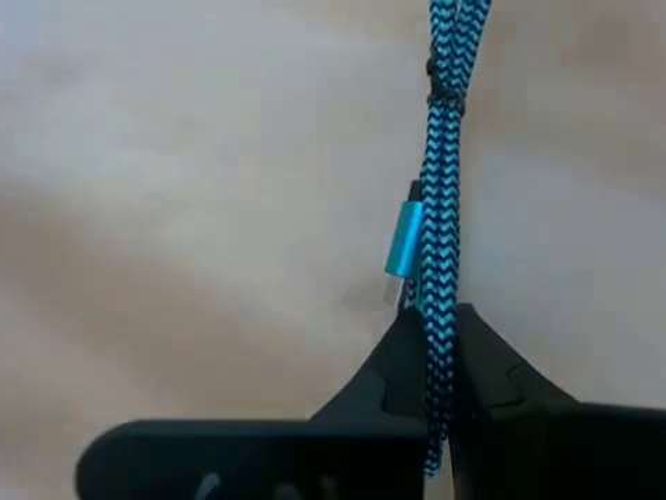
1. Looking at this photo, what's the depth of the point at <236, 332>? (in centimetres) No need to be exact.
Somewhere near 14 centimetres.
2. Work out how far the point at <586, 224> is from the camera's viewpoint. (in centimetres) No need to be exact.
I'd estimate 11 centimetres.
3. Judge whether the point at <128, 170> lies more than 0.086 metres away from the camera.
Yes
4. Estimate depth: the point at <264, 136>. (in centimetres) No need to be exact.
Approximately 15 centimetres.
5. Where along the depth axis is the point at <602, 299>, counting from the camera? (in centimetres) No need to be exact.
The point at <602, 299> sits about 10 centimetres away.
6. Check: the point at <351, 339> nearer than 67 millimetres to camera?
No
